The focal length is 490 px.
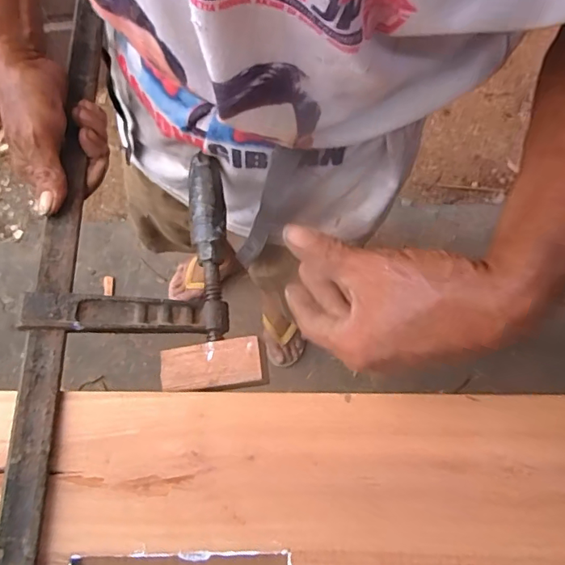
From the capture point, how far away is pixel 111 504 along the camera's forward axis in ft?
1.095

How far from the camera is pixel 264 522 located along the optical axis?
13.58 inches

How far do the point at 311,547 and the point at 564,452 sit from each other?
194 mm

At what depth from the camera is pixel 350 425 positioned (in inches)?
14.68

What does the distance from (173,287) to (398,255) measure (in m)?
0.967

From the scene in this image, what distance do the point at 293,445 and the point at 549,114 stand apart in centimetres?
27.3

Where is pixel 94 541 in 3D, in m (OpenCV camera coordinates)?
(-0.130, 0.178, 0.325)

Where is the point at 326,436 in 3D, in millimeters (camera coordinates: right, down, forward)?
(30, 113, 369)

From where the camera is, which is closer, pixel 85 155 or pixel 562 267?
pixel 562 267

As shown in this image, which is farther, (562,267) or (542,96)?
(542,96)

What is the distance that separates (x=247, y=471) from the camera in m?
0.353

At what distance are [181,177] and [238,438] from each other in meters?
0.277

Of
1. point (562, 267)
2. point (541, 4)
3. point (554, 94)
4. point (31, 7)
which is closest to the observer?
point (541, 4)

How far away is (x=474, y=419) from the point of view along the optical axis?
1.256ft

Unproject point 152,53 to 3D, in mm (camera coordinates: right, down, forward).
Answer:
(-86, -149, 310)

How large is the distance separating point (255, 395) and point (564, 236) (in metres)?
0.221

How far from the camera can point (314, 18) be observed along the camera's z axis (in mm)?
223

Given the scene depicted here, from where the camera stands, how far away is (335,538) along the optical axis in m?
0.346

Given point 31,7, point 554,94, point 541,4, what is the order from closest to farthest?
point 541,4 → point 554,94 → point 31,7

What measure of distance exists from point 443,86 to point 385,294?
0.473 ft

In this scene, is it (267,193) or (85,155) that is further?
(267,193)

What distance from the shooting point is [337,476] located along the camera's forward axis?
36.1cm

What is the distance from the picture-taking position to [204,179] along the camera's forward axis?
42.6cm
